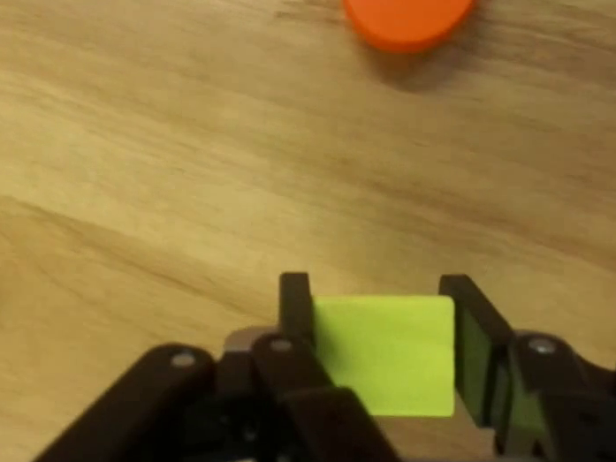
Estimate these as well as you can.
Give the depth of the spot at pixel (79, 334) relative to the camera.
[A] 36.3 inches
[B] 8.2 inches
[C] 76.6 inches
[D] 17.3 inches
B
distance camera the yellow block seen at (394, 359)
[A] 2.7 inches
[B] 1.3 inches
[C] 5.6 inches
C
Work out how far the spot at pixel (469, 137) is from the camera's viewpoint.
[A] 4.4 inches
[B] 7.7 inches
B
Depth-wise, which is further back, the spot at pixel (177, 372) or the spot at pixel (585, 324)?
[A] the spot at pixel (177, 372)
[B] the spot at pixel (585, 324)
B
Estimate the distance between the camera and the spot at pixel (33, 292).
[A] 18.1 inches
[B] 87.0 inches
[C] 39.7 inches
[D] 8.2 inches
D
